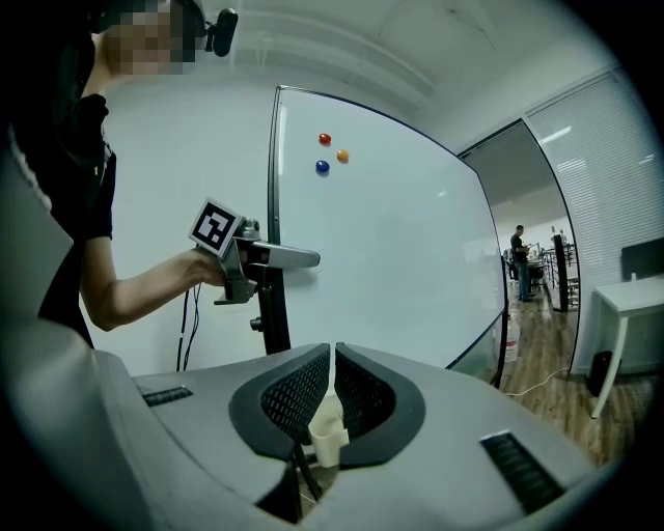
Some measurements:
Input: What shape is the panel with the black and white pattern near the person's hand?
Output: Square
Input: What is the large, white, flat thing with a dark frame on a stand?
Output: A whiteboard
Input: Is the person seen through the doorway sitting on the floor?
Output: No, the person seen through the doorway is standing.
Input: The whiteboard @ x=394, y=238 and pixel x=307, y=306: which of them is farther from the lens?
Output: The whiteboard @ x=394, y=238.
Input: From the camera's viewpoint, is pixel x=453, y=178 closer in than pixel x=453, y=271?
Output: No.
